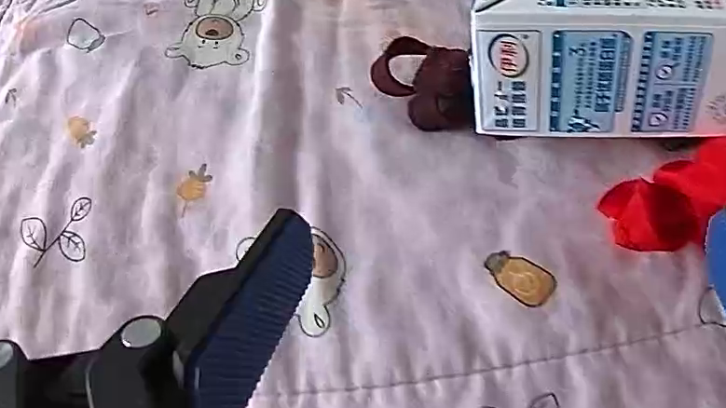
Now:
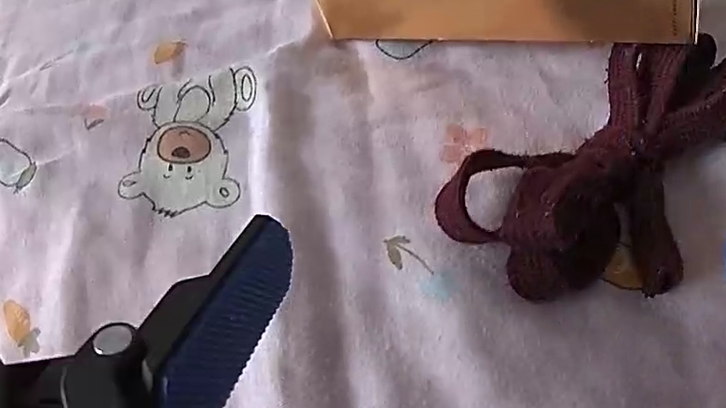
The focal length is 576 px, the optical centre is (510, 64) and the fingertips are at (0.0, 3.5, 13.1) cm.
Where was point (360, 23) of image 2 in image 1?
out of view
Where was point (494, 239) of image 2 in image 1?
[403, 89]
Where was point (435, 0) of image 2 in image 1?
out of view
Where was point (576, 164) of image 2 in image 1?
[461, 54]
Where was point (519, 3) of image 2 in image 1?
out of view
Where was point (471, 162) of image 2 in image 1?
[394, 43]
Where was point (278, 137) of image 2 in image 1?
[278, 27]
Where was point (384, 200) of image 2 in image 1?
[339, 66]
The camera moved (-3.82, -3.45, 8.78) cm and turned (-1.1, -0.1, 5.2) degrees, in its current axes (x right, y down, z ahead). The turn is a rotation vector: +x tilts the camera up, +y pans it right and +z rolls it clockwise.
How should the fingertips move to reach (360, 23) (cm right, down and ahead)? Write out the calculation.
Match in image 1: out of view, so can't triangulate
Estimated depth ≈ 19.0 cm
Right of the camera ≈ -5.1 cm
Down from the camera ≈ -1.4 cm
Offset = (right, down, depth) − fingertips = (-5.1, -1.4, 19.0) − (0.0, 3.5, 13.1) = (-5.1, -4.9, 5.9) cm
Is that point where the fingertips would close? no
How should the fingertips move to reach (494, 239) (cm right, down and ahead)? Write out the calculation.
Match in image 1: (403, 89)
Lens distortion: small
Corrected for the turn = (403, 89) rotated by (1.1, 0.1, -5.2) degrees = (406, 87)
Disparity in y = 87 − 239 = -152 px
Pixels from centre = 87 − 64 = 23 px
Depth = (focal length × move down − pixels from centre × move ahead) / disparity = (576 × (-3.45) − 23 × 8.78) / (-152) = (-1987.2 − 201.94) / (-152) = -2189.14 / (-152) = 14.4 cm
Right of the camera = (x − centre x) × depth / focal length = (494 − 510) × 14.4 / 576 = -0.4 cm
Down from the camera = (y − centre y) × depth / focal length = (239 − 64) × 14.4 / 576 = 4.4 cm
Offset = (right, down, depth) − fingertips = (-0.4, 4.4, 14.4) − (0.0, 3.5, 13.1) = (-0.4, 0.9, 1.3) cm
Is that point where the fingertips would close? maybe
